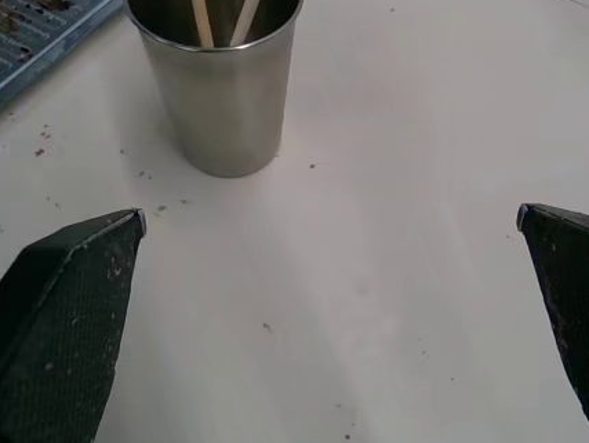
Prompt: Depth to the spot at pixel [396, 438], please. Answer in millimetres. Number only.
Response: 197

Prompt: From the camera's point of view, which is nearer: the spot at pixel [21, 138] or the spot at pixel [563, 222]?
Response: spot at pixel [563, 222]

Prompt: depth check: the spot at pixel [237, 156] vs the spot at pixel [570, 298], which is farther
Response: spot at pixel [237, 156]

